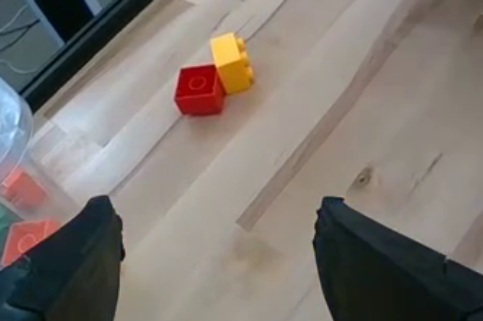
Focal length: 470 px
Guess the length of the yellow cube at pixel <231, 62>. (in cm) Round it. 4 centimetres
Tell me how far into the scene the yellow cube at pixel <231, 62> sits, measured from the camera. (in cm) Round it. 34 centimetres
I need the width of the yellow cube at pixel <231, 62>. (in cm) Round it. 3 centimetres
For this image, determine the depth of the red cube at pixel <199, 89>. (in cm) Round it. 35 centimetres
